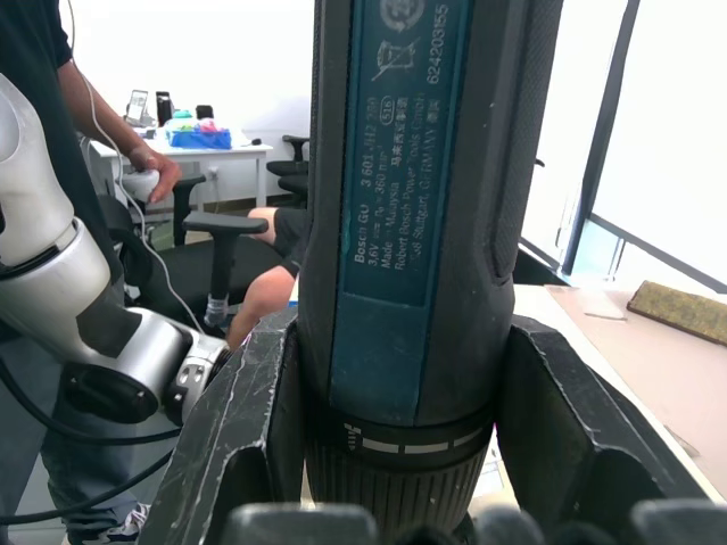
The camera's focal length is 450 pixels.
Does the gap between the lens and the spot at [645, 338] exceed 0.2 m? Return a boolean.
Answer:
true
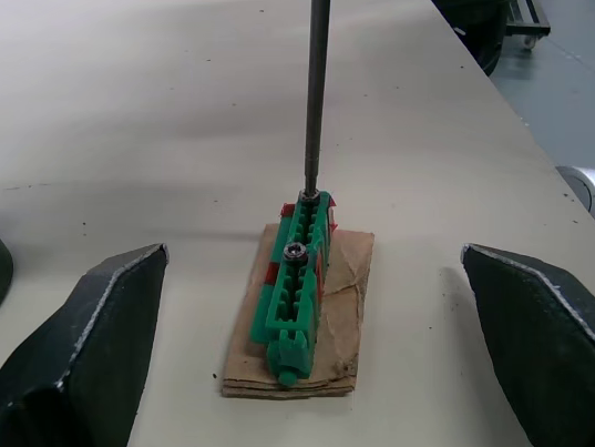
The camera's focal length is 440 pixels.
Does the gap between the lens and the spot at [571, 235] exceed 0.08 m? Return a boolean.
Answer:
true
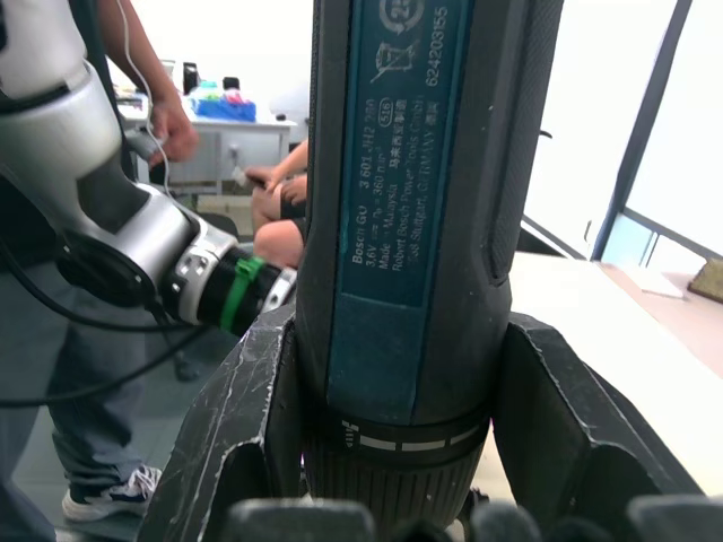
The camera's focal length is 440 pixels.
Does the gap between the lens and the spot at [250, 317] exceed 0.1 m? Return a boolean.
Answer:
true
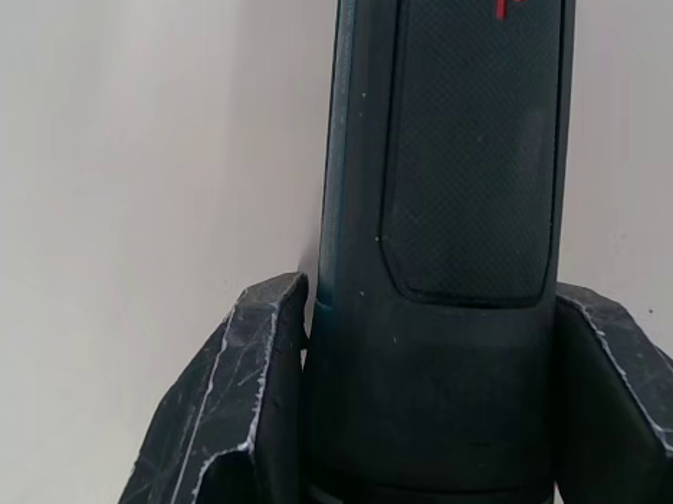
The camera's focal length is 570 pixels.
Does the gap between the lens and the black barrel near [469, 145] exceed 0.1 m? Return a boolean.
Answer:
false
